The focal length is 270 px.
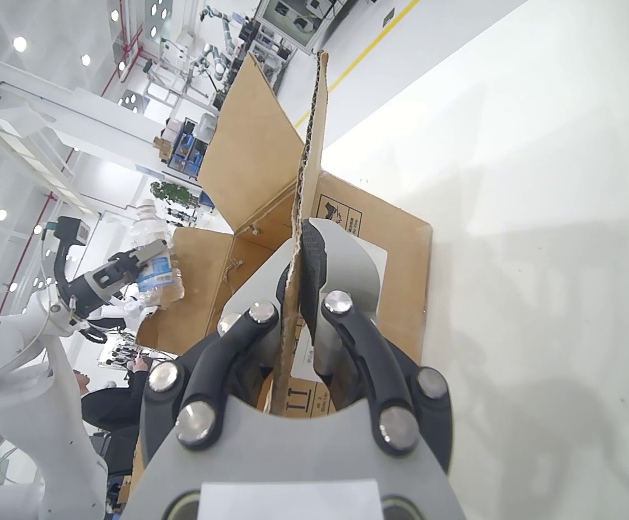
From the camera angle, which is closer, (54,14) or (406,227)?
(406,227)

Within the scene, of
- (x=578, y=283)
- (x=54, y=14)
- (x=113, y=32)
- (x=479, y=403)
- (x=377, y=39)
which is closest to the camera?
(x=578, y=283)

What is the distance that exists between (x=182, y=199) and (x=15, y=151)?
10.678 ft

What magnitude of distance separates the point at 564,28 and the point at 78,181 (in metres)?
8.821

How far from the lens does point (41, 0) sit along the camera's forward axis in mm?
3552

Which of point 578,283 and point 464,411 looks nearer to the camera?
point 578,283

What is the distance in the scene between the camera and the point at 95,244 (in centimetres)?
630.7

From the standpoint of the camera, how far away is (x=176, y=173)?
5.674m

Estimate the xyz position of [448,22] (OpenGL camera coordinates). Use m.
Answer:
(0.700, 1.233, -1.270)

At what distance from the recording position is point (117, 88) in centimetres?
552.8

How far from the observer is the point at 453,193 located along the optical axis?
29.8cm

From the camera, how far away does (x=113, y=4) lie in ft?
15.692

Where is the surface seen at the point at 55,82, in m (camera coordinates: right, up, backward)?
(-5.206, 3.522, -4.589)

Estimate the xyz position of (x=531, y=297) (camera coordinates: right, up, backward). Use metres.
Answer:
(0.169, -0.030, -0.210)

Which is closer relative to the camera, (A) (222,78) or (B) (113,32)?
(A) (222,78)

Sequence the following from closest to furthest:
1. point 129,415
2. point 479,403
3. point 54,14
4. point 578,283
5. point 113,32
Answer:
point 578,283 → point 479,403 → point 129,415 → point 54,14 → point 113,32

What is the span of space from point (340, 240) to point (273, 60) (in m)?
5.717

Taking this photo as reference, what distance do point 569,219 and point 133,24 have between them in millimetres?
8238

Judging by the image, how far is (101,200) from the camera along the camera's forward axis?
631.7cm

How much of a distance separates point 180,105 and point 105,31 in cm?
240.3

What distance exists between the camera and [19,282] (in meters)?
5.519

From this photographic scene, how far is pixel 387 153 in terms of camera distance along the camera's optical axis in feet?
1.372

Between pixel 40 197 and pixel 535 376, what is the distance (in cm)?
898.6
